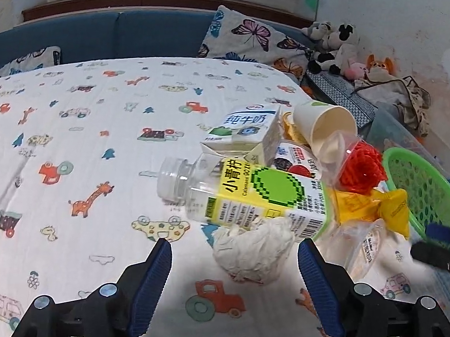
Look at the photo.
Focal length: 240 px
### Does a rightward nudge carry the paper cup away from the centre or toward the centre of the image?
away from the centre

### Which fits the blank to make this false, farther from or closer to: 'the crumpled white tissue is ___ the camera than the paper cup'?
farther from

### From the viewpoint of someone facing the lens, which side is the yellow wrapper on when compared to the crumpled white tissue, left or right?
left

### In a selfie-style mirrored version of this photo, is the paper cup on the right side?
no

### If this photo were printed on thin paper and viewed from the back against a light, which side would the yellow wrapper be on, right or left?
left

